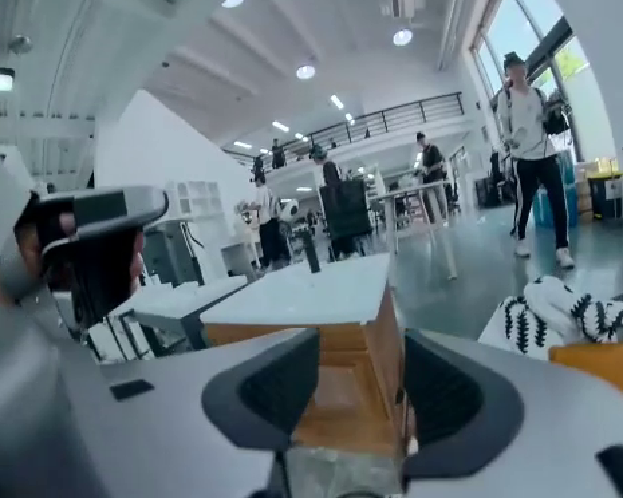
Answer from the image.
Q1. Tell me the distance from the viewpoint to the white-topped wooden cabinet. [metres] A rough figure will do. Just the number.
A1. 0.6

